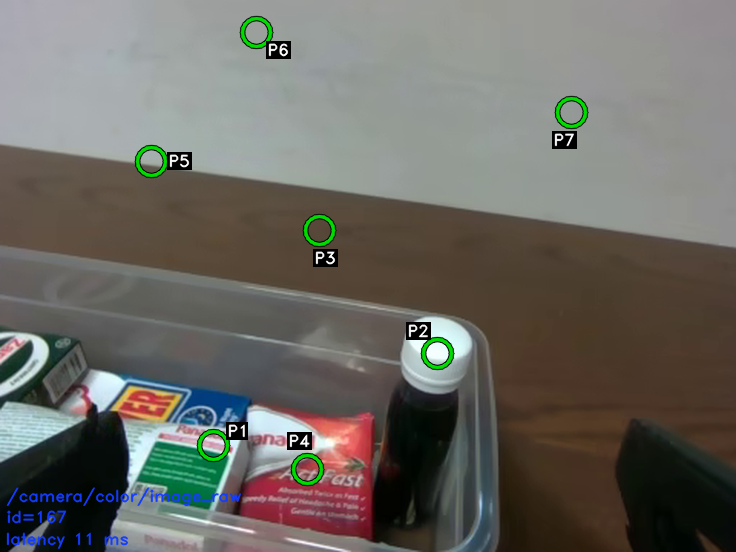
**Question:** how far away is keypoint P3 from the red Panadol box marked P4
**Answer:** 33.5cm

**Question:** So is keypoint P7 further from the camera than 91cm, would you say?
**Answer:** No

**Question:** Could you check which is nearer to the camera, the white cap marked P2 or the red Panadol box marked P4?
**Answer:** The white cap

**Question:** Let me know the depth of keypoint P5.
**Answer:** 66.2cm

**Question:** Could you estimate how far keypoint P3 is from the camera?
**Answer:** 53.9cm

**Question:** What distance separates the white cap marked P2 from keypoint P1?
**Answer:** 10.7cm

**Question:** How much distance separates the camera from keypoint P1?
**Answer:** 22.1cm

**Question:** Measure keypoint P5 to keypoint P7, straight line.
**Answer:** 52.4cm

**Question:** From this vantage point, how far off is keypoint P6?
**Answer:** 55.5cm

